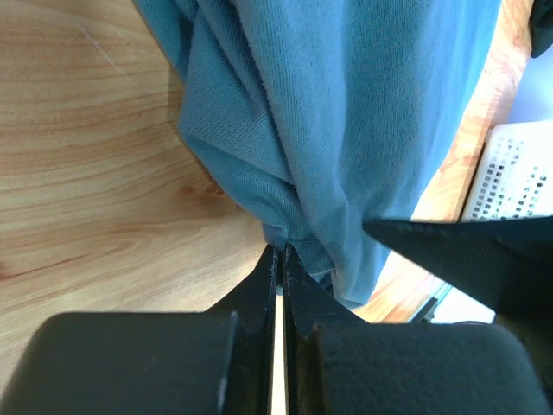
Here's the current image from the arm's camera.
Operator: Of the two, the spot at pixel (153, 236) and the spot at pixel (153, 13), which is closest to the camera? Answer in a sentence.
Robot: Checking the spot at pixel (153, 236) against the spot at pixel (153, 13), the one with less depth is the spot at pixel (153, 13).
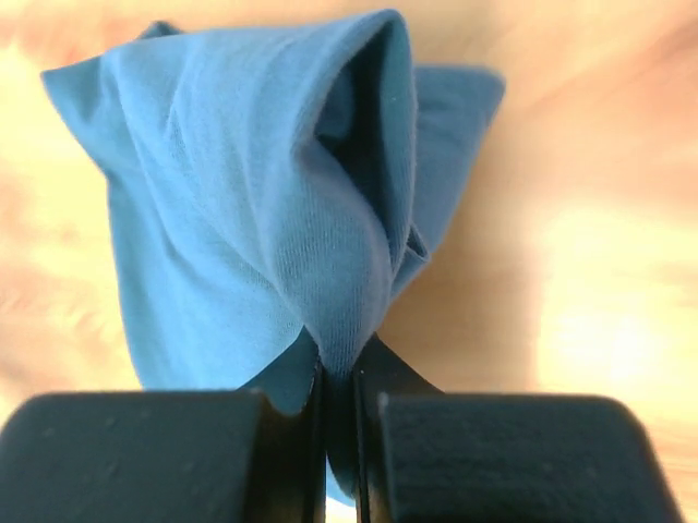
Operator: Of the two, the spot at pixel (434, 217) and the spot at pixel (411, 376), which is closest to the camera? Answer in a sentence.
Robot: Checking the spot at pixel (434, 217) against the spot at pixel (411, 376), the one with less depth is the spot at pixel (411, 376).
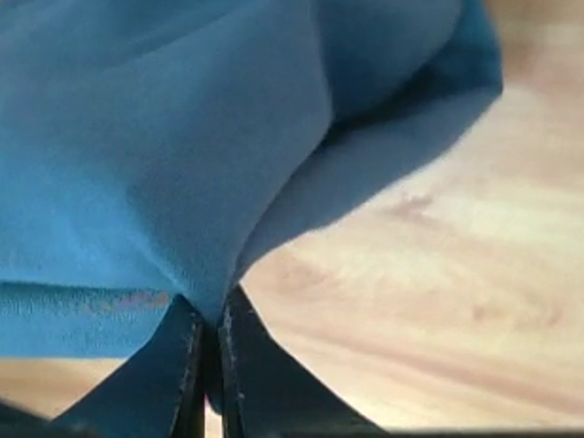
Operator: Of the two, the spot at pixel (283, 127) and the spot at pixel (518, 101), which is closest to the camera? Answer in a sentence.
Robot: Checking the spot at pixel (283, 127) against the spot at pixel (518, 101), the one with less depth is the spot at pixel (283, 127).
